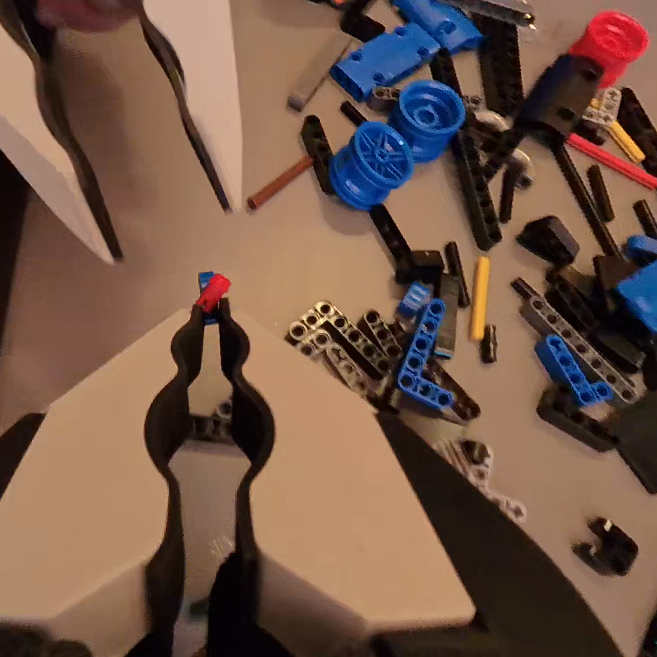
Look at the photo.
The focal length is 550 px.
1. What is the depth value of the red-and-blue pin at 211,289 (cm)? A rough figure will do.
14 centimeters.
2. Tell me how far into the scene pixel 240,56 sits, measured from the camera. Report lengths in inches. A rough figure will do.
Looks like 11 inches.
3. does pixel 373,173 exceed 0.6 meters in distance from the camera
No
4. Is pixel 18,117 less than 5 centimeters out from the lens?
No
